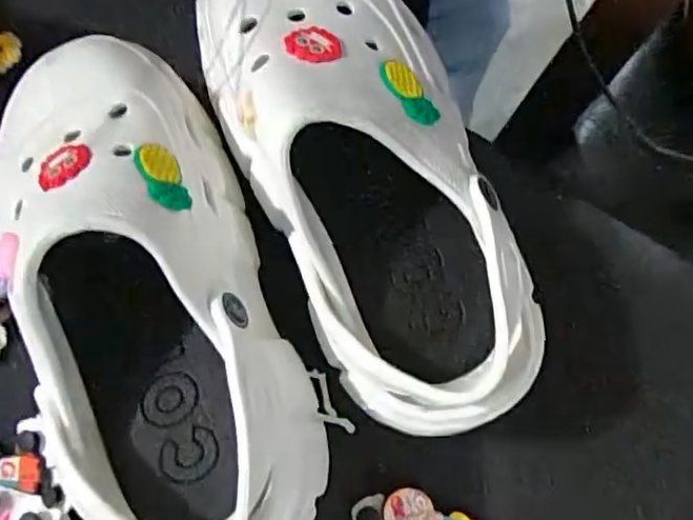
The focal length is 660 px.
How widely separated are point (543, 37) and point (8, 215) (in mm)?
1103

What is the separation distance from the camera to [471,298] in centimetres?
29.3

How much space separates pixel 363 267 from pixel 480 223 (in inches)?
2.18

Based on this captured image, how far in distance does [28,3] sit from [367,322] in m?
0.30

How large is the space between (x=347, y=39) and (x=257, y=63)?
1.66 inches

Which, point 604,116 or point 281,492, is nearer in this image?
point 281,492

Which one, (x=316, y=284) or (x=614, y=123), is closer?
(x=316, y=284)

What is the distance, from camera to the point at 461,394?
0.26 m

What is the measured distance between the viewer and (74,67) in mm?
294

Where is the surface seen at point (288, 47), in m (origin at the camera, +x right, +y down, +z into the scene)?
(-0.024, -0.090, 0.274)

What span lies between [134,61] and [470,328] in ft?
0.64

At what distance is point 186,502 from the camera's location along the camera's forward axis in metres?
0.26

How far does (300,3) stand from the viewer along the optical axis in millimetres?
291

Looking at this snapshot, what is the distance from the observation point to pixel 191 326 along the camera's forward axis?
28.6 centimetres

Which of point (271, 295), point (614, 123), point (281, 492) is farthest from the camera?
point (614, 123)

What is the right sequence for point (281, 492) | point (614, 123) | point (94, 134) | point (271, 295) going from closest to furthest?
1. point (281, 492)
2. point (94, 134)
3. point (271, 295)
4. point (614, 123)

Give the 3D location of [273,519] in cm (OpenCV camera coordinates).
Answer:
(-2.7, 9.7, 25.2)

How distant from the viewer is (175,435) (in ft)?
0.89

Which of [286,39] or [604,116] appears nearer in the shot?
[286,39]

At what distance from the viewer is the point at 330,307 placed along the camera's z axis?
0.873 ft

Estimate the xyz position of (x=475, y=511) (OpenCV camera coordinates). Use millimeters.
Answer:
(64, 125, 332)

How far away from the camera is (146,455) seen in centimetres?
26.8

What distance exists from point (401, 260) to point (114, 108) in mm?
144
